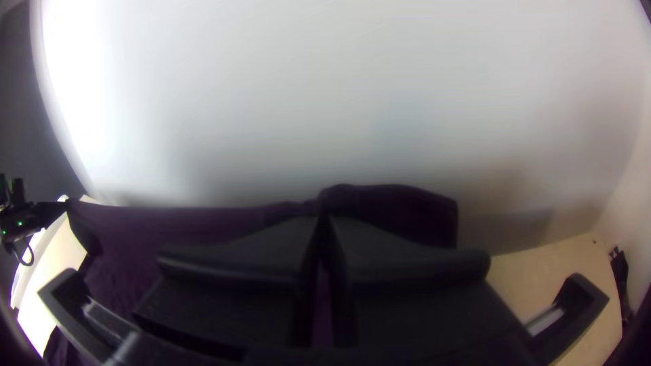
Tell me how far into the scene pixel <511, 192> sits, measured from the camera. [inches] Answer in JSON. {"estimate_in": 10.8}
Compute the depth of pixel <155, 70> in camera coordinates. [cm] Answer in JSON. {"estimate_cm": 26.0}
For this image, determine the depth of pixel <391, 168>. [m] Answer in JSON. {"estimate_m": 0.288}
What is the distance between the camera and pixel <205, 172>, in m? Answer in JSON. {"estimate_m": 0.358}
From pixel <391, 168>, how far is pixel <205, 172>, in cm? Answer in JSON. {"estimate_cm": 29.7}
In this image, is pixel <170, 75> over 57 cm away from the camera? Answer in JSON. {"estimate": false}
